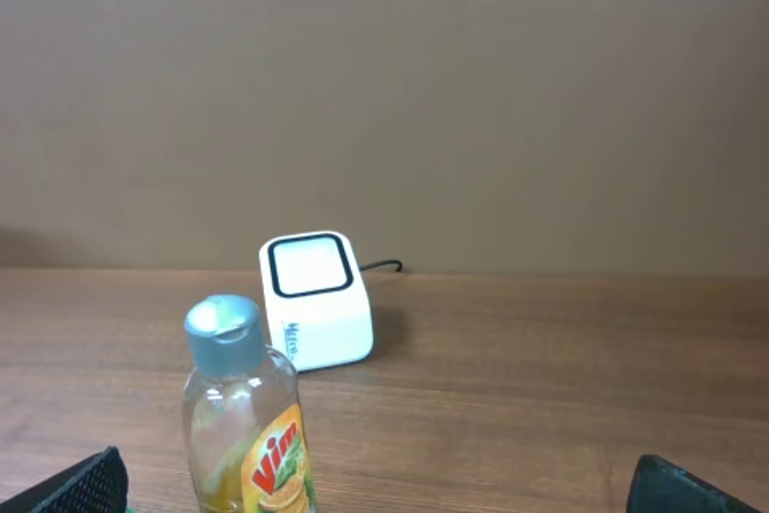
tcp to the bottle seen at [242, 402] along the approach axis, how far 115mm.
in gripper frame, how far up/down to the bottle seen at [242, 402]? Down by 70mm.
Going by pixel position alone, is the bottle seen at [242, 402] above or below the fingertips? Above.
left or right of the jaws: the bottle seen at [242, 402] Left.
